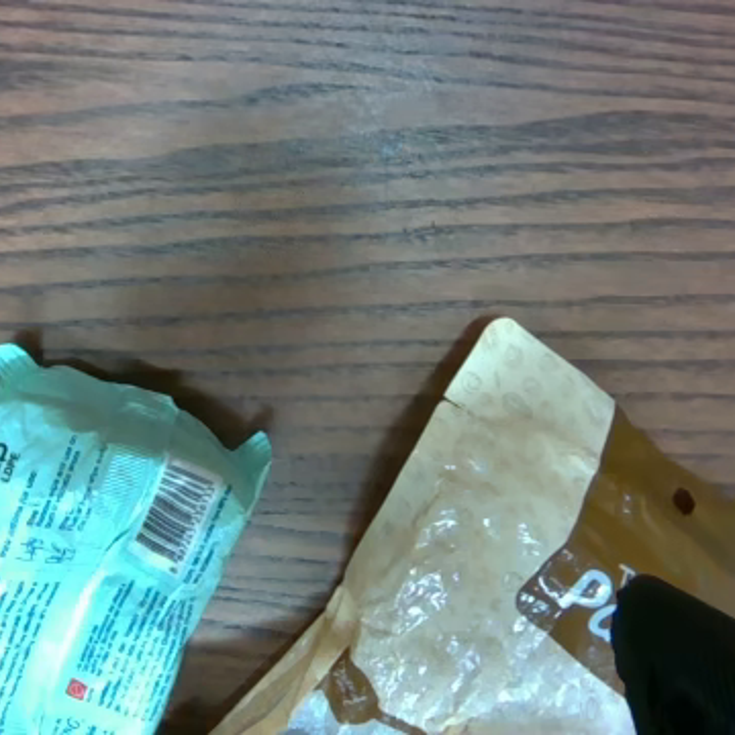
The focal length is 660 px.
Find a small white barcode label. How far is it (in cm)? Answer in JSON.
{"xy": [188, 486], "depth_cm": 16.8}
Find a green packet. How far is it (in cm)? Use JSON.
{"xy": [103, 491], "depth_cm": 16.6}
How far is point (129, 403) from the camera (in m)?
0.173
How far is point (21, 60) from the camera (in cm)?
16.5
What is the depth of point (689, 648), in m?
0.077
